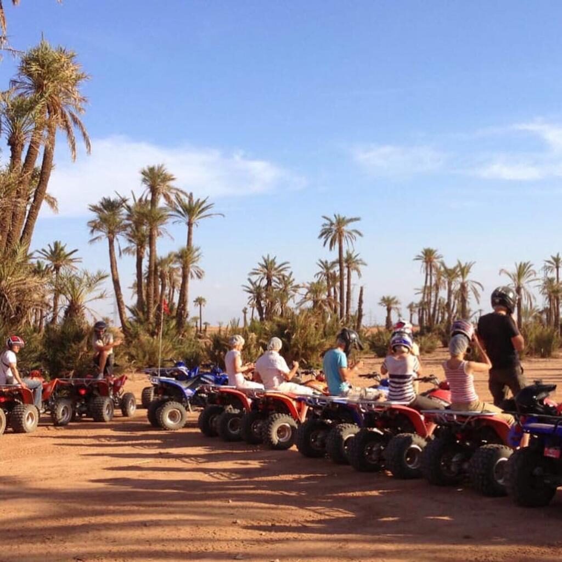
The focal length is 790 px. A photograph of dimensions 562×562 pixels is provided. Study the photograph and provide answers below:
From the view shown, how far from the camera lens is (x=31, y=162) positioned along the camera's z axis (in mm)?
22469

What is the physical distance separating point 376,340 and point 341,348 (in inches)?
1131

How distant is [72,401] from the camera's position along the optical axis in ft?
45.8

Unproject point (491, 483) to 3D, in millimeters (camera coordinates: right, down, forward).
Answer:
(1802, 1731, 6734)

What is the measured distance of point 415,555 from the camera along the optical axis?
5.20 metres

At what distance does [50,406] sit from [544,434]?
9.36m

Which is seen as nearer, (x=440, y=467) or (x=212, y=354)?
(x=440, y=467)

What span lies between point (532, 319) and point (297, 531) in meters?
40.5

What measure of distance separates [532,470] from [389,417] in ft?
6.81

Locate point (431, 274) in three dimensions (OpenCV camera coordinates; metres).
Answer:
(11.98, -0.55, 62.56)

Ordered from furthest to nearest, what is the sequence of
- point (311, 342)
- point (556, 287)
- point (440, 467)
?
point (556, 287) → point (311, 342) → point (440, 467)

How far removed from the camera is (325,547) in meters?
5.41

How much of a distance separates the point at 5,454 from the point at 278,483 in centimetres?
423

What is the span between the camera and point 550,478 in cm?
625

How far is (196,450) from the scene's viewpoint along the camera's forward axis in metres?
10.2

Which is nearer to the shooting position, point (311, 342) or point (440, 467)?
point (440, 467)

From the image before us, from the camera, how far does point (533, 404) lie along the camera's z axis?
650cm

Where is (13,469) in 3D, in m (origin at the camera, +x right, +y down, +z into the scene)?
(-3.04, 2.15, 8.97)

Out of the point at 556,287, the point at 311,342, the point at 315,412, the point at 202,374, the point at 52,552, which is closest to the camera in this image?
the point at 52,552

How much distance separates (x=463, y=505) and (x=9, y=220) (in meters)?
16.9

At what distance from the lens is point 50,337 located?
18812mm

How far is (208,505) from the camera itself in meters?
6.70

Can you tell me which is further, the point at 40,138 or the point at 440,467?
the point at 40,138
